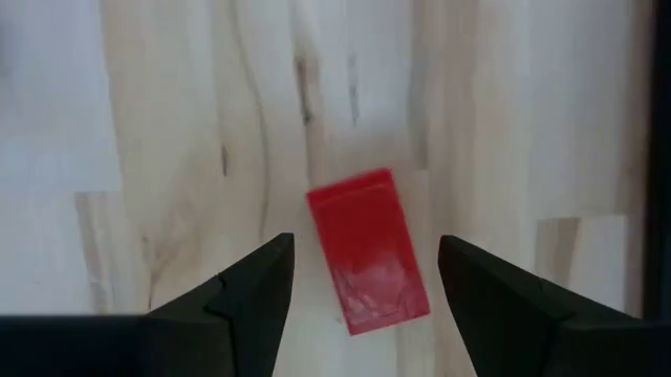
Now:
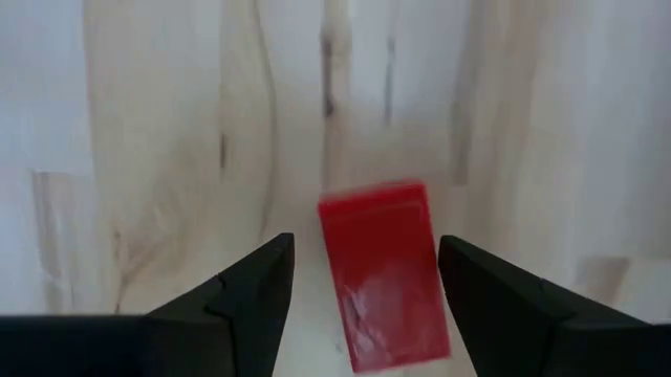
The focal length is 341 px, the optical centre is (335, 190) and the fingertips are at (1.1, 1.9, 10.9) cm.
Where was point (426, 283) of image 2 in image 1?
[400, 250]
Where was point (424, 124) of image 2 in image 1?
[388, 123]
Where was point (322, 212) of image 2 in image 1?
[309, 199]
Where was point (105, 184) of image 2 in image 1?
[132, 198]
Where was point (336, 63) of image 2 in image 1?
[308, 78]
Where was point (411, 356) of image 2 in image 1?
[395, 313]
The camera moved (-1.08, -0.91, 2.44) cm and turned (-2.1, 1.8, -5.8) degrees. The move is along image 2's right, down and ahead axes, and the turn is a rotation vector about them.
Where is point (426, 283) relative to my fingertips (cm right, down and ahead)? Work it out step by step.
In image 1: (400, 250)
Lens distortion: small
With the camera's turn undone = (400, 250) rotated by (2.1, -1.8, 5.8) degrees = (383, 243)
Parallax in x = 383 − 426 = -43 px
Pixels from centre = 383 − 335 = 48 px
Depth = (focal length × move right − pixels from centre × move ahead) ÷ parallax = (341 × (-1.08) − 48 × 2.44) ÷ (-43) = (-368.28 − 117.12) ÷ (-43) = -485.4 ÷ (-43) = 11.3 cm
Right of the camera = (x − centre x) × depth ÷ focal length = (426 − 335) × 11.3 ÷ 341 = 3.0 cm
Down from the camera = (y − centre y) × depth ÷ focal length = (283 − 190) × 11.3 ÷ 341 = 3.1 cm
Offset = (right, down, depth) − fingertips = (3.0, 3.1, 11.3) − (1.1, 1.9, 10.9) = (1.9, 1.2, 0.4) cm
Is that point where the fingertips would close? maybe
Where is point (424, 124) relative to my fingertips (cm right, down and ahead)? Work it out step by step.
In image 1: (388, 123)
Lens distortion: small
With the camera's turn undone = (388, 123) rotated by (2.1, -1.8, 5.8) degrees = (385, 115)
Parallax in x = 385 − 424 = -39 px
Pixels from centre = 385 − 335 = 50 px
Depth = (focal length × move right − pixels from centre × move ahead) ÷ parallax = (341 × (-1.08) − 50 × 2.44) ÷ (-39) = (-368.28 − 122) ÷ (-39) = -490.28 ÷ (-39) = 12.6 cm
Right of the camera = (x − centre x) × depth ÷ focal length = (424 − 335) × 12.6 ÷ 341 = 3.3 cm
Down from the camera = (y − centre y) × depth ÷ focal length = (124 − 190) × 12.6 ÷ 341 = -2.4 cm
Offset = (right, down, depth) − fingertips = (3.3, -2.4, 12.6) − (1.1, 1.9, 10.9) = (2.2, -4.3, 1.7) cm
Is that point where the fingertips would close? no
